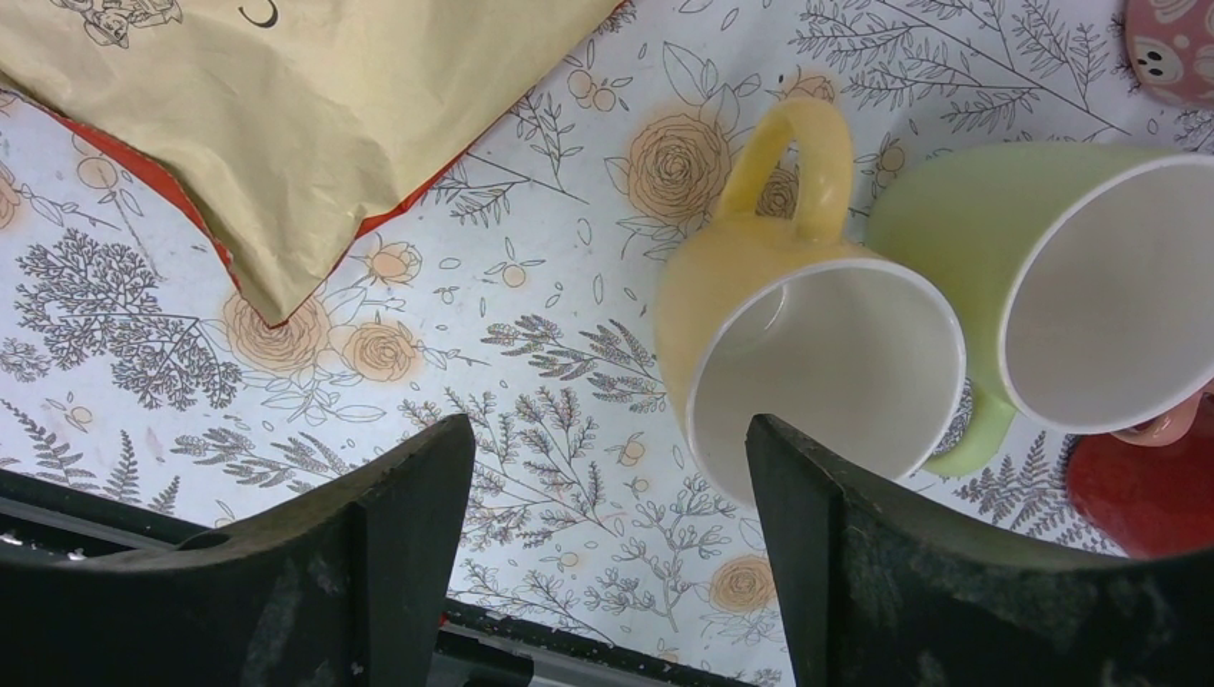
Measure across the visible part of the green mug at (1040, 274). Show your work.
Physical span ≈ 8.5 cm
Opposite edges: (1040, 143), (1040, 421)
Span in pixels = 421 - 143 = 278 px
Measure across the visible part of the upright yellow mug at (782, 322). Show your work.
Physical span ≈ 6.8 cm
Opposite edges: (666, 390), (890, 261)
Span in pixels = √((890 - 666)² + (390 - 261)²) = 258 px
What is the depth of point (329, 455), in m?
0.272
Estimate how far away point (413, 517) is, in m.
0.107
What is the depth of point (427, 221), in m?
0.238
